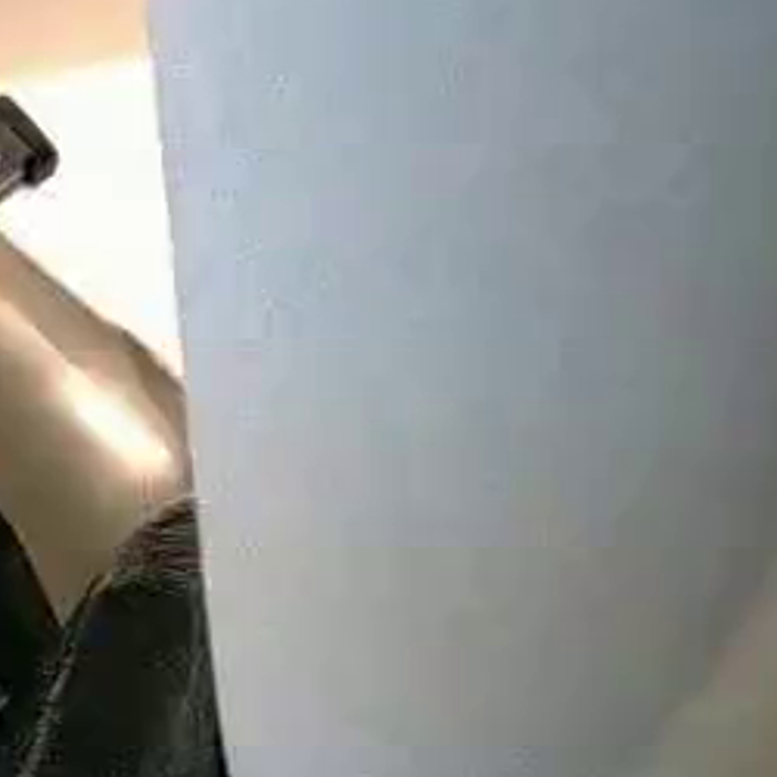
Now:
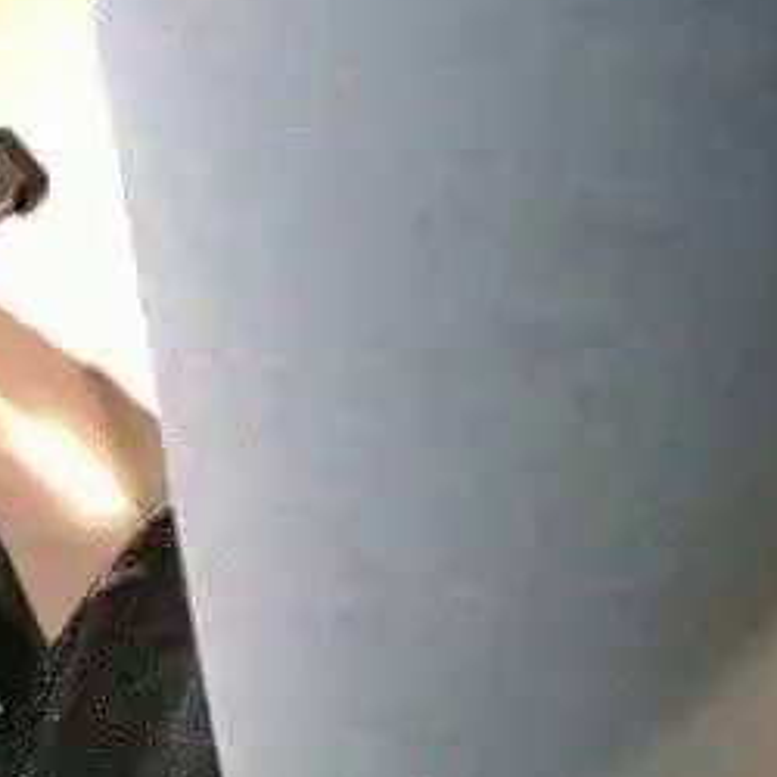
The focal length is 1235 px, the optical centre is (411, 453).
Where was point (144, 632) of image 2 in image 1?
on the gripper
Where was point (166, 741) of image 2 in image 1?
on the gripper
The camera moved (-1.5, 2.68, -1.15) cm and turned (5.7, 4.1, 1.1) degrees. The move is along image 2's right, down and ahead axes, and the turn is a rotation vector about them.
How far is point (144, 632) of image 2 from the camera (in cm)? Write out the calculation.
Match in image 1: it moves with the camera, so can't triangulate
Depth by eye ≈ 8.2 cm
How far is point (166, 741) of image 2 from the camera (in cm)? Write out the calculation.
Match in image 1: it moves with the camera, so can't triangulate
Depth by eye ≈ 7.5 cm
